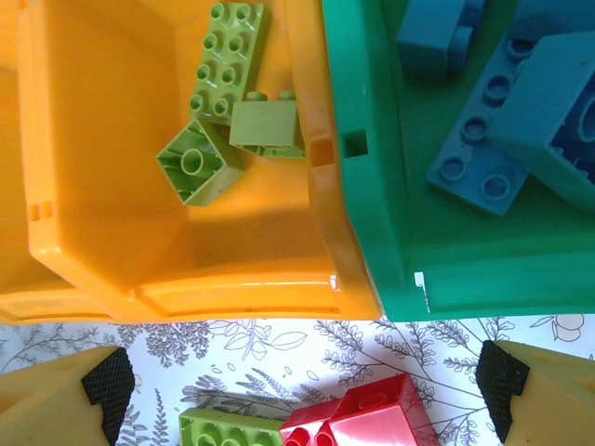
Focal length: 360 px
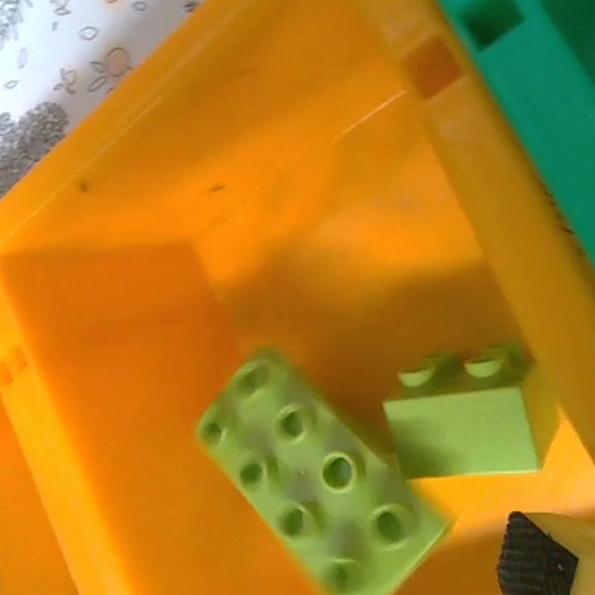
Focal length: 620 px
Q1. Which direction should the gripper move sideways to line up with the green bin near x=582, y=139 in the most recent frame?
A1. Right

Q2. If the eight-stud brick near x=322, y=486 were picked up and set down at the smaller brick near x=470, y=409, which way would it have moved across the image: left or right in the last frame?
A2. Right

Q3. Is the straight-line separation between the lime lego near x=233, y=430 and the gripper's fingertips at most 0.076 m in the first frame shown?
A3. No

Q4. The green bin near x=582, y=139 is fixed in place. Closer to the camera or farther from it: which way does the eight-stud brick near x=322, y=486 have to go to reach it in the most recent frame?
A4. Closer

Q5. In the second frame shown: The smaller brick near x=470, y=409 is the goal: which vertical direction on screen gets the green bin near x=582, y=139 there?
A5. Down

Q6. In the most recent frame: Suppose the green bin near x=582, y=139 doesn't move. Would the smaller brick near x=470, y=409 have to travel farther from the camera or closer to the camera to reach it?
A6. Closer

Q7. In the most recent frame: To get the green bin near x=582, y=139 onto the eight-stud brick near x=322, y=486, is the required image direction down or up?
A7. Down

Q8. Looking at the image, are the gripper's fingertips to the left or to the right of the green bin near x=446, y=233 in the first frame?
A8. Left

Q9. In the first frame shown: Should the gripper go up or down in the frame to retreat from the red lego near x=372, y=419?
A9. Up

